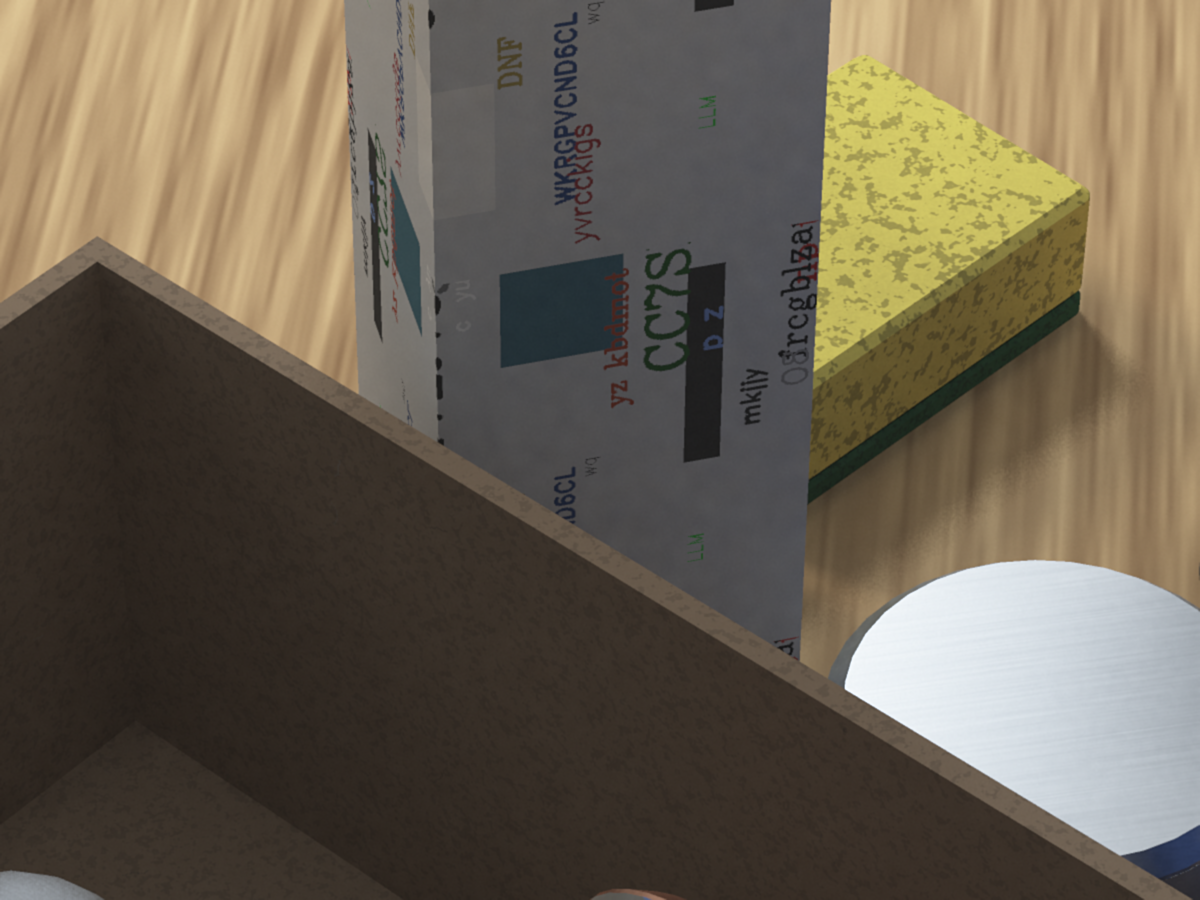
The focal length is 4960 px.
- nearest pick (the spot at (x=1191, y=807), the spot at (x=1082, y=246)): the spot at (x=1191, y=807)
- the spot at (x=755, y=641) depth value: 809mm
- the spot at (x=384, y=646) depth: 880mm
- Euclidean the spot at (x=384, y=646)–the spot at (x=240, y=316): 182mm
